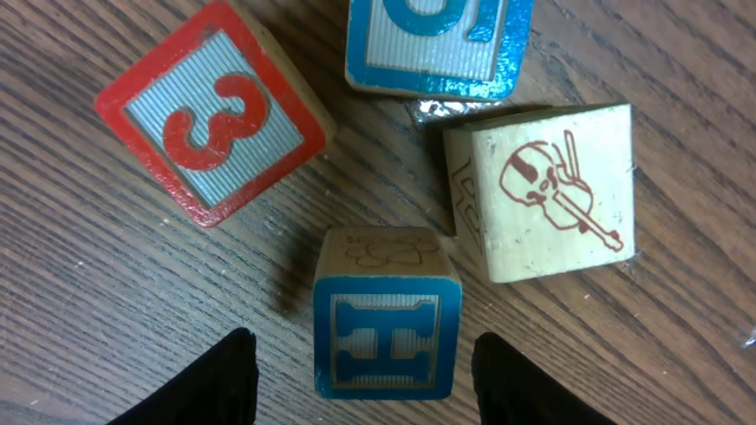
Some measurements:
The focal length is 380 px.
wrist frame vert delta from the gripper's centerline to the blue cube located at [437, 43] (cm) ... up 7.0
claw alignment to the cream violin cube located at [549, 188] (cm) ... right 3.3 / up 4.5
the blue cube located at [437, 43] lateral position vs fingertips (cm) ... right 1.1
